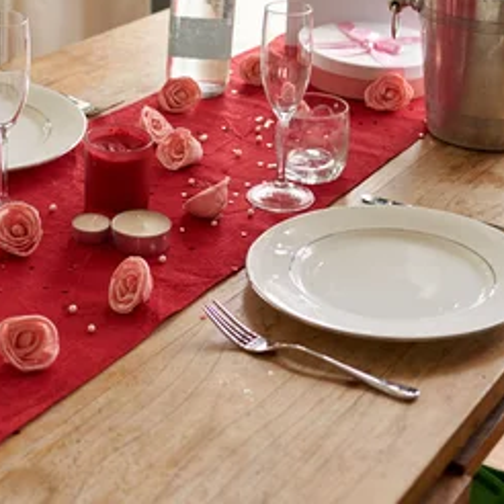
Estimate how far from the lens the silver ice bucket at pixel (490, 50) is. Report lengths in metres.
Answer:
About 1.905 metres
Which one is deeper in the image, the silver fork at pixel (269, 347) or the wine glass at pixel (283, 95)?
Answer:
The wine glass
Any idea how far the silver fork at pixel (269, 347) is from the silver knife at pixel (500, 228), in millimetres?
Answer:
About 326 millimetres
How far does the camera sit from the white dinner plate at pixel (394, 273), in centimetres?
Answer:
About 167.1 centimetres
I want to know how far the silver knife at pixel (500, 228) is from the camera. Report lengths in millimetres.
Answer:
About 1773 millimetres
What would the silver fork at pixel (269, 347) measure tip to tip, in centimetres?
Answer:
About 19.5 centimetres
